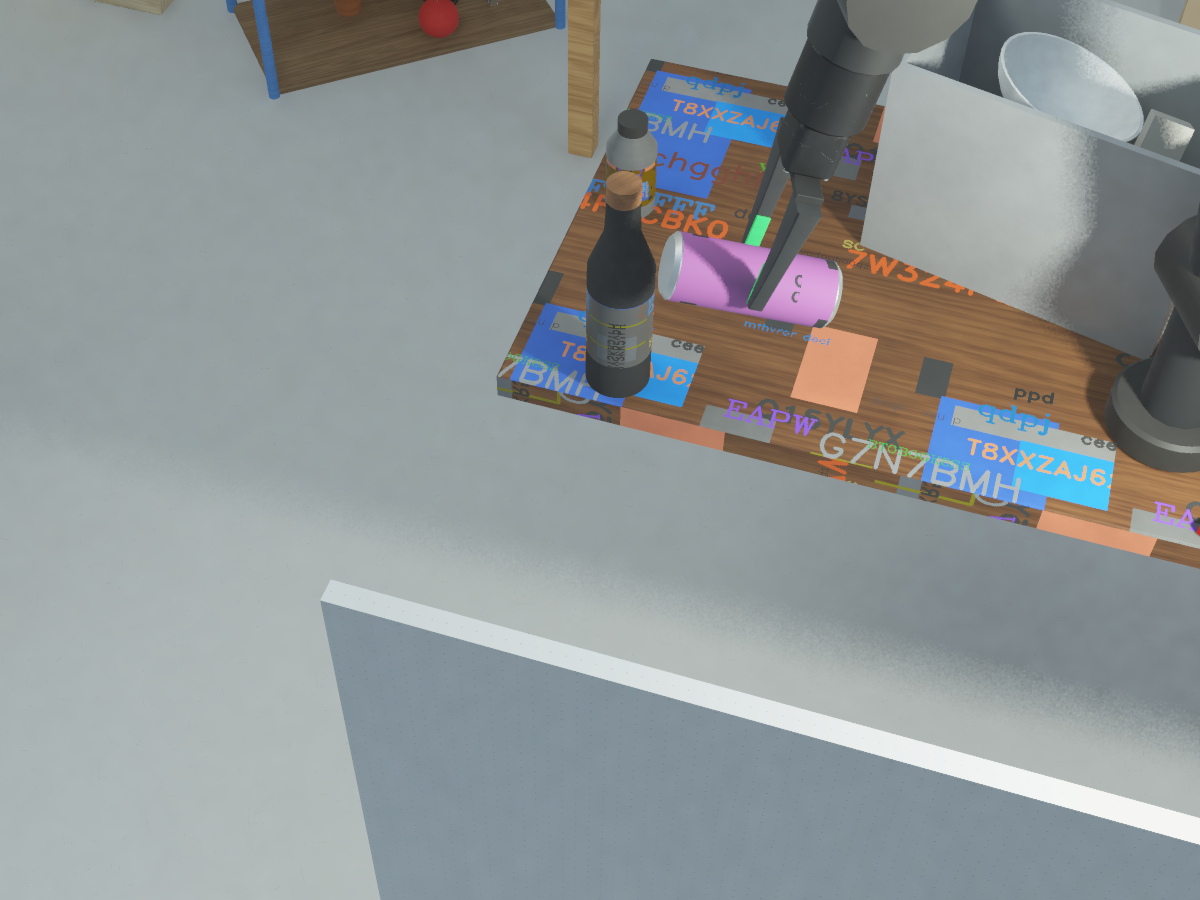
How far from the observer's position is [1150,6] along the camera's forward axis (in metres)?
3.389

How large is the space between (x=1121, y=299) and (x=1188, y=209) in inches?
4.94

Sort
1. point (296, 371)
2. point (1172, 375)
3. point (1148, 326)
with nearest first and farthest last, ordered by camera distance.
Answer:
1. point (1172, 375)
2. point (1148, 326)
3. point (296, 371)

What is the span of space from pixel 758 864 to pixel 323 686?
111.3 centimetres

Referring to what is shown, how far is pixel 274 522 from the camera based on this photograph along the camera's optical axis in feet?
8.165

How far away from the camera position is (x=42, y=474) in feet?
8.341

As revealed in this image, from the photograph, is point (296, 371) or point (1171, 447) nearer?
point (1171, 447)

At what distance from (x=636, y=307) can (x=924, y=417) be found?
29.1cm

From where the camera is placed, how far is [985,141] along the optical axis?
1474 millimetres

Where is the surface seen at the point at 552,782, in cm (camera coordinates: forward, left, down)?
(132.2, 3.8, 26.9)

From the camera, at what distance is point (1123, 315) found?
1.520m

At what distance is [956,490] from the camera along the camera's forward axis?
1.442 metres

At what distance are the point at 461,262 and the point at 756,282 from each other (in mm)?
1695

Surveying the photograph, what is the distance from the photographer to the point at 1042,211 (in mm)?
1491

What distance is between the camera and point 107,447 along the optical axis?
101.56 inches

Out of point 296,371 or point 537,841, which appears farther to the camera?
point 296,371

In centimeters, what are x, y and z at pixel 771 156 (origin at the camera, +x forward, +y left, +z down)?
(122.6, -12.9, -22.0)
